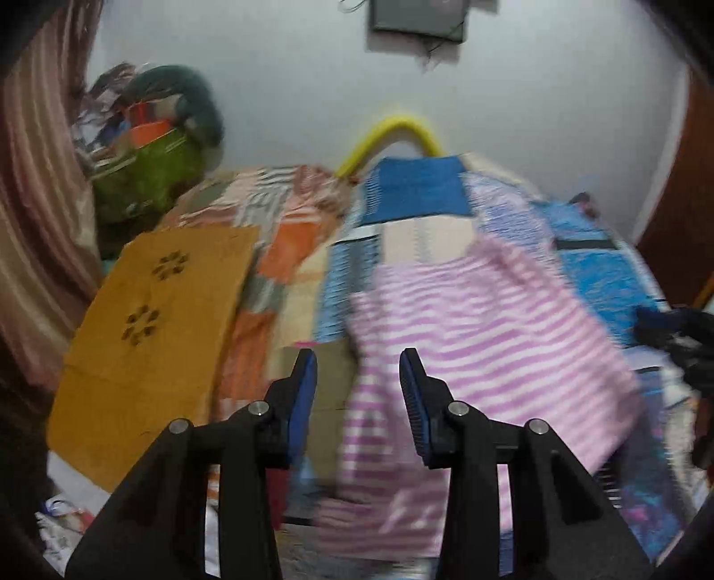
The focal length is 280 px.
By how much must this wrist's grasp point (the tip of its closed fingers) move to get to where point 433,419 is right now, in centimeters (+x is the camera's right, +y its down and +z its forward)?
(2.3, 0.5, -5.6)

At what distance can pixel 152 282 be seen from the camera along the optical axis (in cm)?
37.8

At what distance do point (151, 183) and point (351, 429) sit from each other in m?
1.150

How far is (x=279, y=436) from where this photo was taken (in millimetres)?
69

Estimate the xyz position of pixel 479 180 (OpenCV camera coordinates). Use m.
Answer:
(0.240, -0.210, 0.470)

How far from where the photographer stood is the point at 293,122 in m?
1.069

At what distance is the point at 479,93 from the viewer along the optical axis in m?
0.929

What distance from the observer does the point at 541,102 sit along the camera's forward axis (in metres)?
0.889

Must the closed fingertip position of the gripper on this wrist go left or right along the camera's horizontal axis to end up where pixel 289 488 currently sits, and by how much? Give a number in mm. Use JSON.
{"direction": "left", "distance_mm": 57}

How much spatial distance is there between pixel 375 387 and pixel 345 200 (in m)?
0.575

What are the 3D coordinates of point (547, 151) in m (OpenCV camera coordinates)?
(1.026, -0.735, 1.082)

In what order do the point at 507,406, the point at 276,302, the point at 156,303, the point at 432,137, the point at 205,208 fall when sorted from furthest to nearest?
the point at 432,137 → the point at 205,208 → the point at 276,302 → the point at 156,303 → the point at 507,406

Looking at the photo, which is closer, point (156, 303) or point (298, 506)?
point (298, 506)

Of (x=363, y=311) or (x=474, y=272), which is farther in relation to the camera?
(x=474, y=272)

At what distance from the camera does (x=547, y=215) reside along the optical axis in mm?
454

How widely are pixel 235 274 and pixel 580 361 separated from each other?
0.459 meters

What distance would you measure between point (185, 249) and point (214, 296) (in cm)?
15.5

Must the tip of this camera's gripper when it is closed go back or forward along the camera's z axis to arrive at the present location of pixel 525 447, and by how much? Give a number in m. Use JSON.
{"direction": "back", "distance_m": 0.072}

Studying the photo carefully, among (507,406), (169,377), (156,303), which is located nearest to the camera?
(507,406)

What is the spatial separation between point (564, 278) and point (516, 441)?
0.445 metres

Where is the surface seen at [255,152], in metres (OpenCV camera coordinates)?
(-0.497, -0.664, 1.163)

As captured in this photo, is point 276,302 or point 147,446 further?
point 276,302

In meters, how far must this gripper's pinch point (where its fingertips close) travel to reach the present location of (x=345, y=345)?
0.136

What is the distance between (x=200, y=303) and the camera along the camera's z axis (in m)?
0.358

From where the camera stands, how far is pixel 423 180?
495 millimetres

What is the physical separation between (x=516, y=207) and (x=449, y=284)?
0.324 meters

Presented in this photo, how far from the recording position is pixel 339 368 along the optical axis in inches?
9.36
